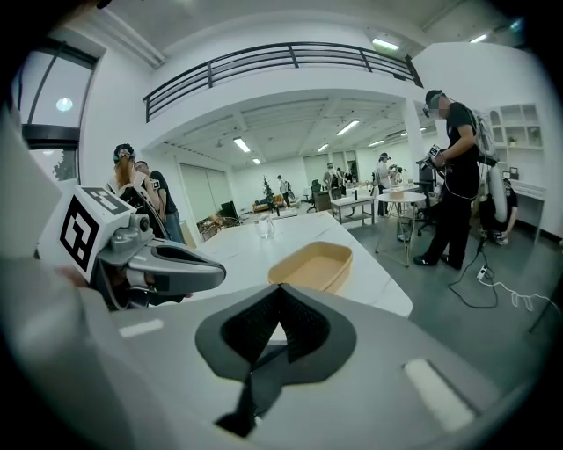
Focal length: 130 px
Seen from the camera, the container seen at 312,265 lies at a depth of 0.31 meters.
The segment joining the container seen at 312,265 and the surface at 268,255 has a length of 0.16 meters.
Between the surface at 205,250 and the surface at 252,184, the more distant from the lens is the surface at 252,184.
